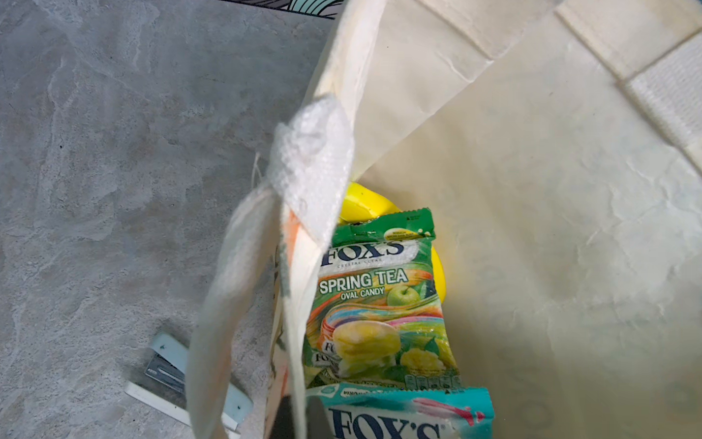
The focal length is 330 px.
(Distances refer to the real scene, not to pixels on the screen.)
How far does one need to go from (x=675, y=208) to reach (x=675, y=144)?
36 mm

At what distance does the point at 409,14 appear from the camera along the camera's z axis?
0.436ft

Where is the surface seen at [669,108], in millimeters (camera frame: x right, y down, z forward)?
(135, -45, 169)

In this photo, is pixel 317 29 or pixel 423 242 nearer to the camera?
pixel 423 242

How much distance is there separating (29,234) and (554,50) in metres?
0.419

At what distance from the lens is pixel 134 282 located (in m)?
0.290

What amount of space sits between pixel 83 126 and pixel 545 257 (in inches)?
17.72

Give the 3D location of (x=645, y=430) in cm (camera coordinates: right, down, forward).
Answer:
(17.6, 12.1, 23.5)

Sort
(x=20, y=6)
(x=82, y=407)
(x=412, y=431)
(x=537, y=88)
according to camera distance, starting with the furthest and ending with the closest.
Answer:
(x=20, y=6)
(x=82, y=407)
(x=412, y=431)
(x=537, y=88)

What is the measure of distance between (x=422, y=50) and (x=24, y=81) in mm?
432

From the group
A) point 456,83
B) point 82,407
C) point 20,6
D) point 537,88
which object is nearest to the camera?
point 456,83

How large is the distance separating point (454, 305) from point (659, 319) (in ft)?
0.421

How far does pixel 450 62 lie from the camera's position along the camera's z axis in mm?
151

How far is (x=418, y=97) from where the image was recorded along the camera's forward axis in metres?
0.168

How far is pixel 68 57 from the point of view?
34.1 centimetres

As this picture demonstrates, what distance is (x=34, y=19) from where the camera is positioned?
0.341 m

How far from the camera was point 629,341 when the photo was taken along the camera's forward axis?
23.9 centimetres

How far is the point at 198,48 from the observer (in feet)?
1.356

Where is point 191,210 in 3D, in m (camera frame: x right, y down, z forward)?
(-0.175, -0.009, 0.337)

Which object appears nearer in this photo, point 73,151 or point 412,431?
point 412,431

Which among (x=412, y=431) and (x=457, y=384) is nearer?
(x=412, y=431)

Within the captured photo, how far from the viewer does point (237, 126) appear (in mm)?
395

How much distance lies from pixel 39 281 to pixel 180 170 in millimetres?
165
